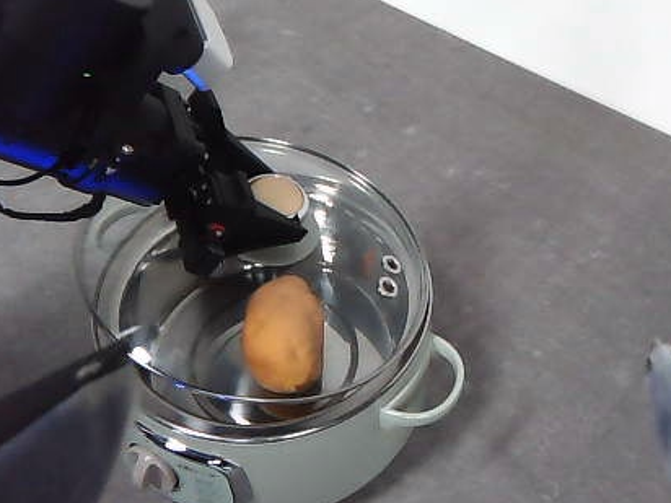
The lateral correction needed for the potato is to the left.
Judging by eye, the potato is 20.9 in from the camera.
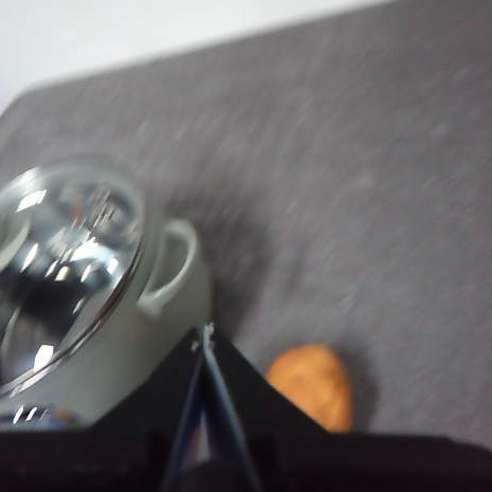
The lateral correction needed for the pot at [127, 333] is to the left.
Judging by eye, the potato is 12.5 in from the camera.
